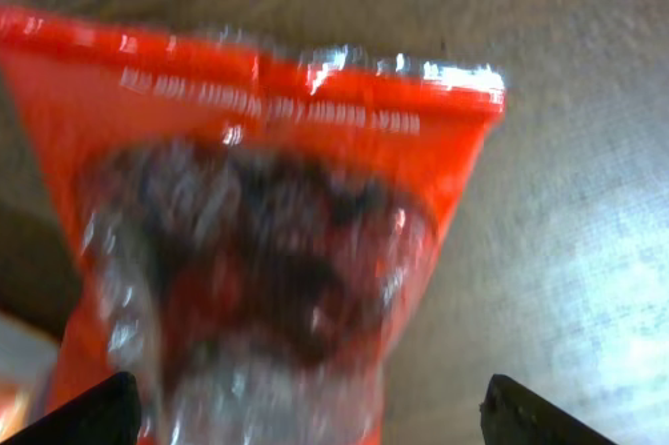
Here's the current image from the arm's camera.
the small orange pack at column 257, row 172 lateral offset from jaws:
11 mm to the left
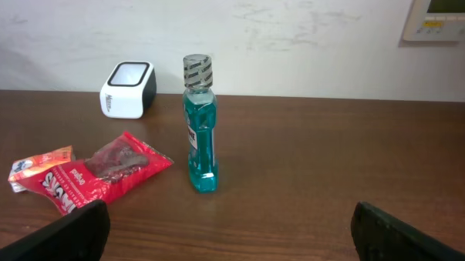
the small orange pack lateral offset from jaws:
273 mm to the left
